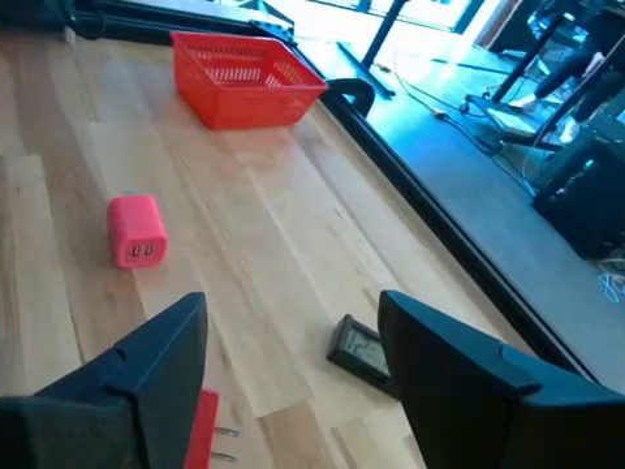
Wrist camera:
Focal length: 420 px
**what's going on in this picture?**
a black gripper is over a wooden table with a red basket, a pink usb charger, a small black device with a screen and a red item with metal prongs, and someone's legs and some cables are in the background.

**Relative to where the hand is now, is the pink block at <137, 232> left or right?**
Left.

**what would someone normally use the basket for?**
holding or carrying small items

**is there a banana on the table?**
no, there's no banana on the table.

